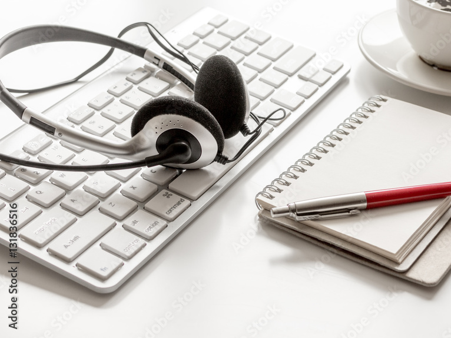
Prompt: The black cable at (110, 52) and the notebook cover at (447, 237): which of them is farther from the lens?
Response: The black cable

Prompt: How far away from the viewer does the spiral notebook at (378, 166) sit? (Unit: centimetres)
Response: 57.1 cm

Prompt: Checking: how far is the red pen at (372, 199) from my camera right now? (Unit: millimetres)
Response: 539 mm

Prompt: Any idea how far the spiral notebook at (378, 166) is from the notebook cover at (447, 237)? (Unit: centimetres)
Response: 6.5 cm

